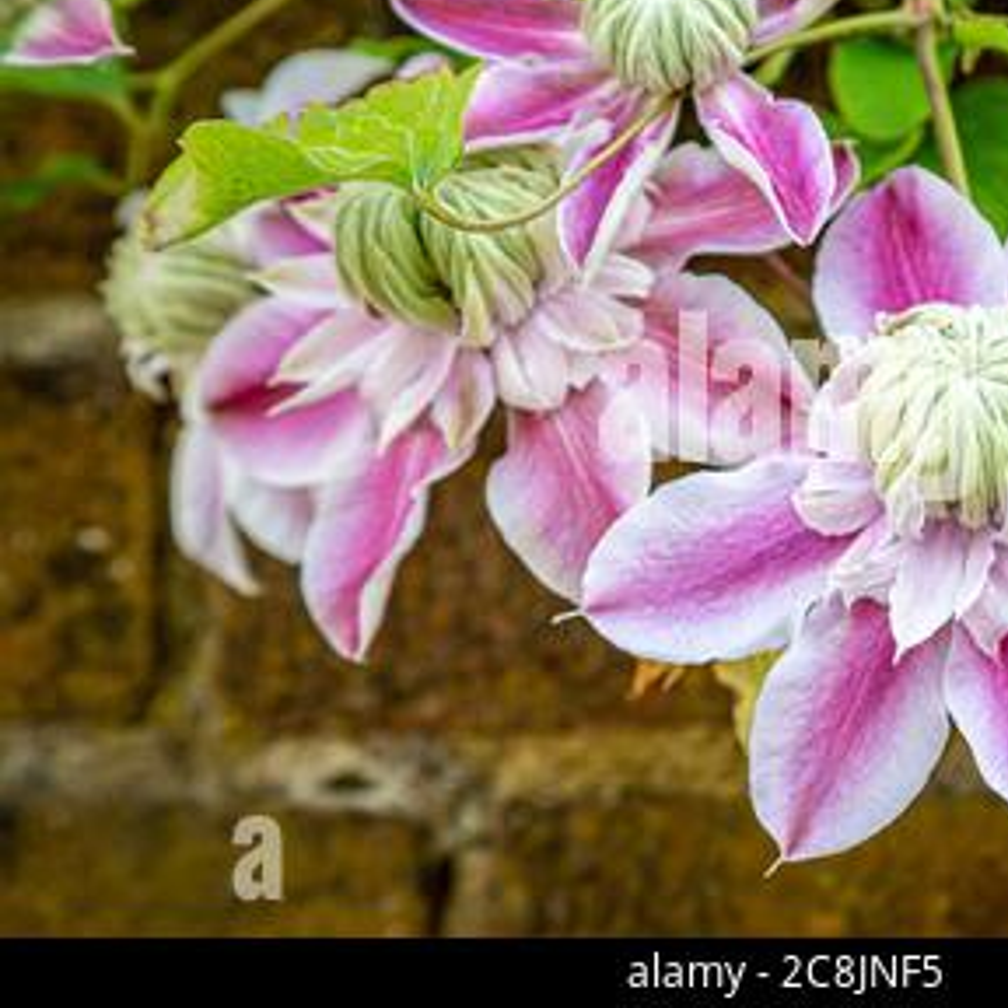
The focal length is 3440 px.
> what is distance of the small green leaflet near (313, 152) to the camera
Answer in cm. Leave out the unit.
52.4
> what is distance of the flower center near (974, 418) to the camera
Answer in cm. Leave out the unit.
52.7
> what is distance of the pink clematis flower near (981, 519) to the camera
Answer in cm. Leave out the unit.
53.7
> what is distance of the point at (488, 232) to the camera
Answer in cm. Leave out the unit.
56.6
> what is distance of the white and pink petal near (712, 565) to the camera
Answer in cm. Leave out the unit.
54.1
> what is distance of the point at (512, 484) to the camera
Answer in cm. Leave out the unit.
59.5
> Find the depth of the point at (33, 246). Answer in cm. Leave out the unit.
74.7
